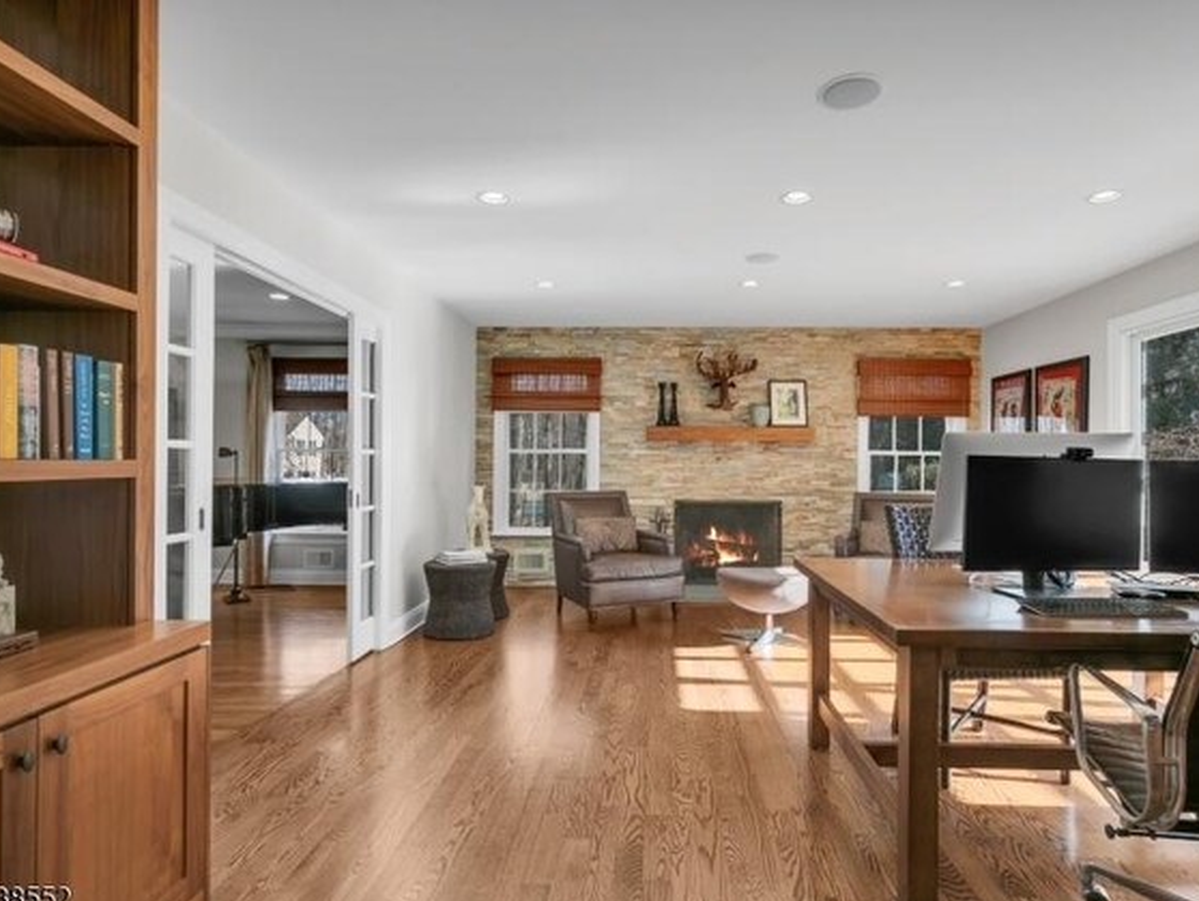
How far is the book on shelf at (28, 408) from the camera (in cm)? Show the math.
Edge pixels: (29, 344), (29, 459)
Real size ≈ 24.8 cm
Size in pixels = 459 - 344 = 115 px
Focal length ≈ 710 px
Depth = focal length · real size / size in pixels = 710 · 24.8 / 115 = 153.1 cm
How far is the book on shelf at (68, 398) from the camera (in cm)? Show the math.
Edge pixels: (66, 351), (68, 459)
Real size ≈ 24.8 cm
Size in pixels = √((68 - 66)² + (459 - 351)²) = 108 px
Depth = focal length · real size / size in pixels = 710 · 24.8 / 108 = 163.0 cm
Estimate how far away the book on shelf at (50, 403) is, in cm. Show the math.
Edge pixels: (49, 347), (52, 459)
Real size ≈ 25.0 cm
Size in pixels = √((52 - 49)² + (459 - 347)²) = 112 px
Depth = focal length · real size / size in pixels = 710 · 25.0 / 112 = 158.5 cm
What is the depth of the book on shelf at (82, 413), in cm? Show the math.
Edge pixels: (83, 353), (83, 459)
Real size ≈ 24.6 cm
Size in pixels = 459 - 353 = 106 px
Depth = focal length · real size / size in pixels = 710 · 24.6 / 106 = 164.8 cm
